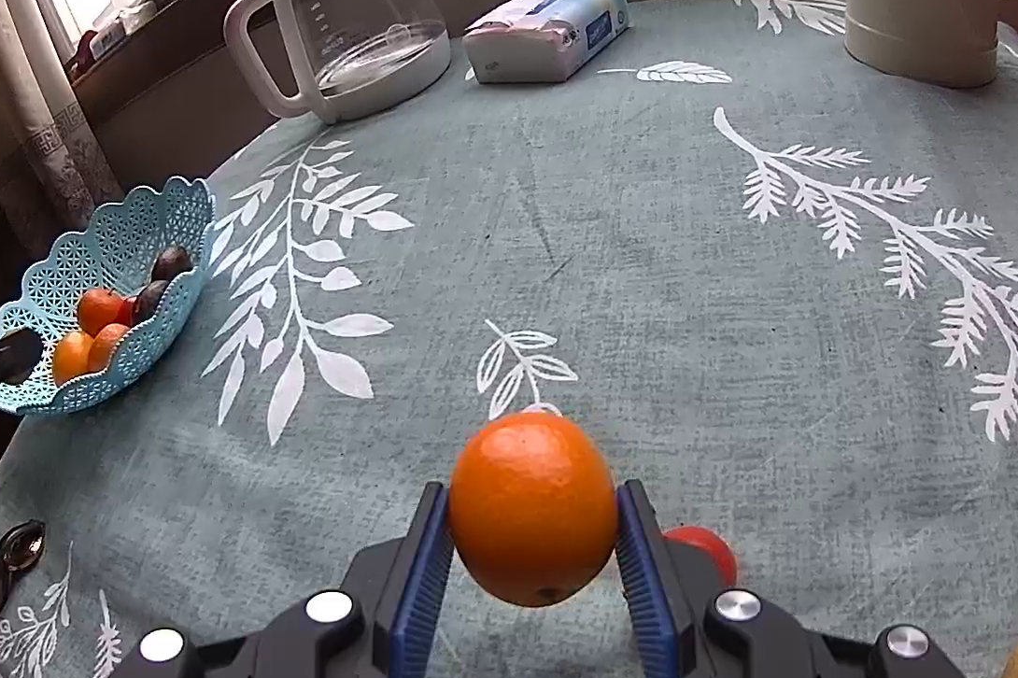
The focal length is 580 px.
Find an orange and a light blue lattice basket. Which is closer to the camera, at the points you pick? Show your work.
Orange: pixel (530, 511), depth ≈ 10.2 cm
Light blue lattice basket: pixel (126, 233), depth ≈ 37.0 cm
Comparison: 10.2 < 37.0
Closer to the camera: orange
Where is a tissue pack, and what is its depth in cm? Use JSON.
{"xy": [541, 35], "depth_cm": 38.3}
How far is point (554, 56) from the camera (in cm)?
39.0
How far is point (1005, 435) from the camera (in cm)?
13.8
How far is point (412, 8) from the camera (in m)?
0.458
